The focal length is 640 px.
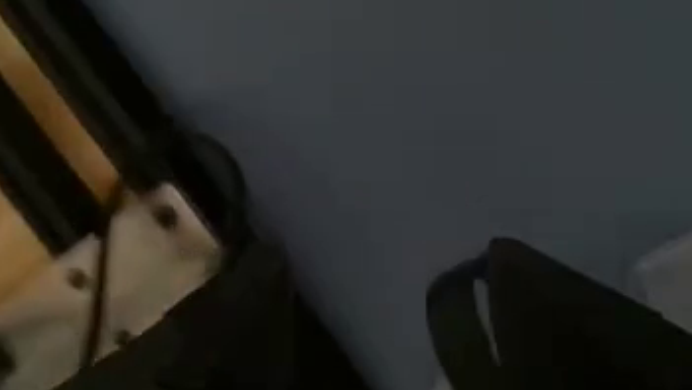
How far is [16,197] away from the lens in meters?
0.258

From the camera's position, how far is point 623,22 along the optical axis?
0.626ft

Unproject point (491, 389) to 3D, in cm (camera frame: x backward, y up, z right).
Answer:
(-25.0, -7.4, 5.6)

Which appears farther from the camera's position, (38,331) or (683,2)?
(38,331)

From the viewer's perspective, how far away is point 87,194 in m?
0.255

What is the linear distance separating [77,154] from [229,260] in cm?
7.5

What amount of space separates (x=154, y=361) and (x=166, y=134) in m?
0.186

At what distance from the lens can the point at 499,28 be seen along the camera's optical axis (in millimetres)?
201

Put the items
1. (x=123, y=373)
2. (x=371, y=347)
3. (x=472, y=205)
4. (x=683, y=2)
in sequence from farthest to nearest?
1. (x=371, y=347)
2. (x=472, y=205)
3. (x=683, y=2)
4. (x=123, y=373)

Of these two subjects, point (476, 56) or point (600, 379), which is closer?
point (600, 379)

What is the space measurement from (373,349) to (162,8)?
154mm

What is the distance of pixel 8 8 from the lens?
22.9 cm

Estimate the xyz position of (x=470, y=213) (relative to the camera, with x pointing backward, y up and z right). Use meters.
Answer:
(-0.227, -0.006, 0.044)

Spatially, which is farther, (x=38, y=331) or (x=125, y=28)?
(x=38, y=331)

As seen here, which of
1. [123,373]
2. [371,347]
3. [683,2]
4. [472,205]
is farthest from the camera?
[371,347]

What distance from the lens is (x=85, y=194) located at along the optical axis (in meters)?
0.256

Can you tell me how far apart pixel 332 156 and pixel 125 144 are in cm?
7.8

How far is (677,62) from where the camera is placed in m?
0.191

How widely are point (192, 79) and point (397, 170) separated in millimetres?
84

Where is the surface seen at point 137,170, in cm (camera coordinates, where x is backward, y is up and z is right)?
(-23.7, 0.9, -7.8)

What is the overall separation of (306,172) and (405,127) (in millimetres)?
42

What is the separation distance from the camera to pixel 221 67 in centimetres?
23.1

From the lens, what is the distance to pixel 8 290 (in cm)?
28.8
